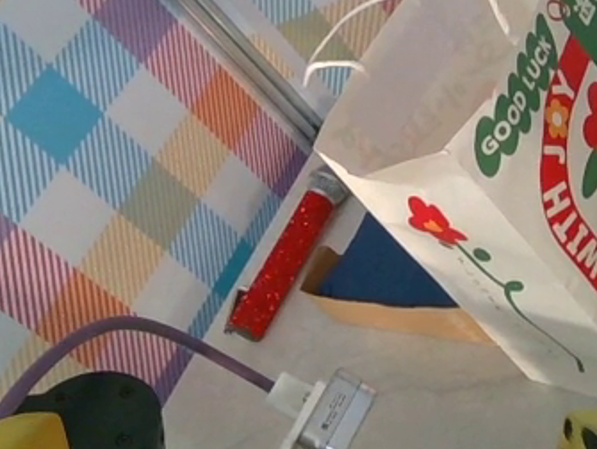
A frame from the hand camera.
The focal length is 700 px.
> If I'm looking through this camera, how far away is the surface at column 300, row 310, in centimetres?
78.0
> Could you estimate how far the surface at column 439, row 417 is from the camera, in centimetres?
57.0
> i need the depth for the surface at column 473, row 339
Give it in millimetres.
585
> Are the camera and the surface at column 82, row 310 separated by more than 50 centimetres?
Yes
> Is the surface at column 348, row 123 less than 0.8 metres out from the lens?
Yes
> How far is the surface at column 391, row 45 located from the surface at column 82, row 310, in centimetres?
56.2
